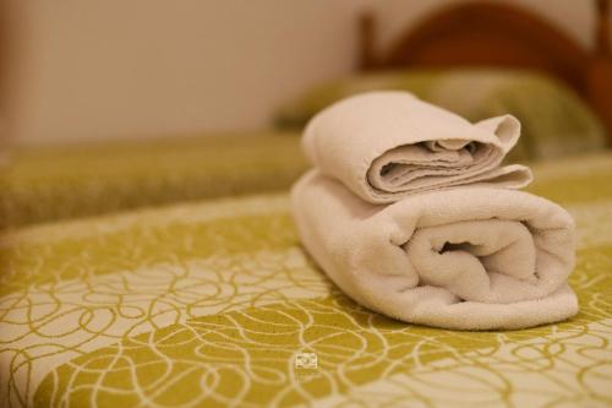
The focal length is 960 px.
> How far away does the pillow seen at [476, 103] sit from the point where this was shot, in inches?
It's about 82.0 inches away.
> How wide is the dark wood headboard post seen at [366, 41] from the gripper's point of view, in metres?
0.049 metres or so.
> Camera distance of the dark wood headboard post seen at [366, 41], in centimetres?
Roughly 293.3 centimetres from the viewpoint.
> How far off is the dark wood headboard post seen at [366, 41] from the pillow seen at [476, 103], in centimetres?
They're about 91.3 centimetres apart.
